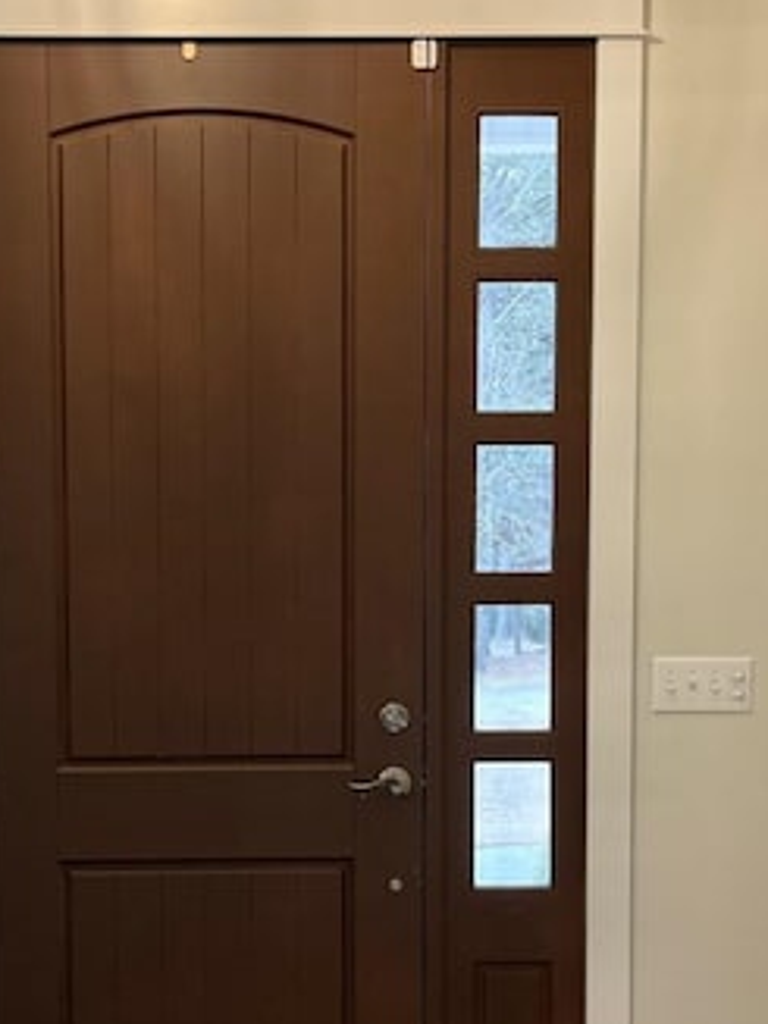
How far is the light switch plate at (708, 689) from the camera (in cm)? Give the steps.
Edge pixels: (649, 686), (754, 686)
Physical span: about 20.2 cm
Span in the image = 754 - 649 = 105 px
Focal length: about 1700 px
Distance from the camera = focal length * physical span / span in the image = 1700 * 20.2 / 105 = 327.0 cm
